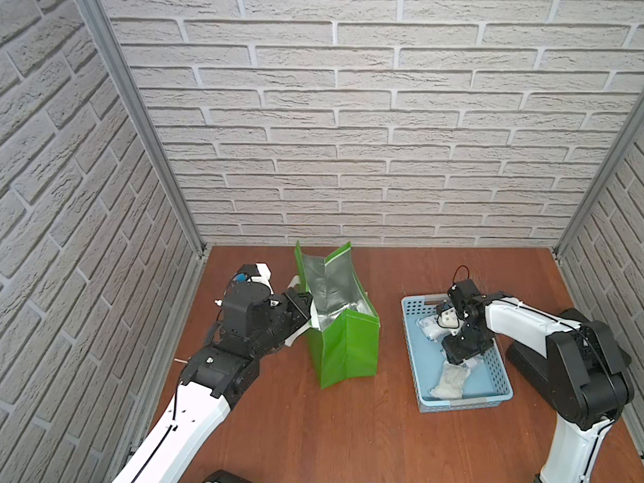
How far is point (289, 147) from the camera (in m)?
1.002
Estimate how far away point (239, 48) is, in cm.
81.6
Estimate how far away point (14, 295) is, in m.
0.595
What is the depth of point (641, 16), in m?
0.771
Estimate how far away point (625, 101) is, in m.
0.903
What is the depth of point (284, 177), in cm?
106.7
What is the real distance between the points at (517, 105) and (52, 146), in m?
0.968
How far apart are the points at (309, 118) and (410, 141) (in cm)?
26.3
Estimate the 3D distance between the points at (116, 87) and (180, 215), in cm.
36.9
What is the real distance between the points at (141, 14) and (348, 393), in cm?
92.6
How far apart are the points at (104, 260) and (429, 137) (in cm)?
81.1
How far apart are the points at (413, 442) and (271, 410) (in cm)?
33.7
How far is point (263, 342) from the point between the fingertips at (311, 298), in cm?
17.6
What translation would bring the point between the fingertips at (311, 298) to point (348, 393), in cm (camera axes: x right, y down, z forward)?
6.6, 24.0, 18.6
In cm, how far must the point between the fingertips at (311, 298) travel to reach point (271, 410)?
32.9
